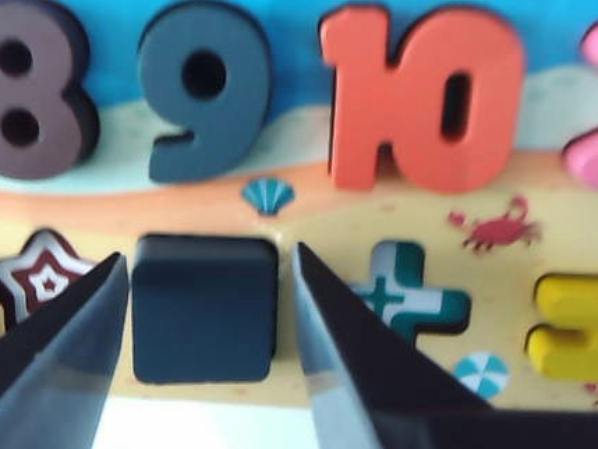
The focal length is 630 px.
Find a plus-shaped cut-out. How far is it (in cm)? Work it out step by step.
Position in the image: (407, 289)
Edges: (372, 252), (450, 334)
Span in pixels = √((450 − 372)² + (334 − 252)²) = 113 px
Physical span ≈ 2.7 cm
Depth = focal length × physical span / span in pixels = 630 × 2.7 / 113 = 15.1 cm
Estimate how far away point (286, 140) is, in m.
0.135
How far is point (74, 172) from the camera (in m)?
0.141
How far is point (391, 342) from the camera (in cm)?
9.4
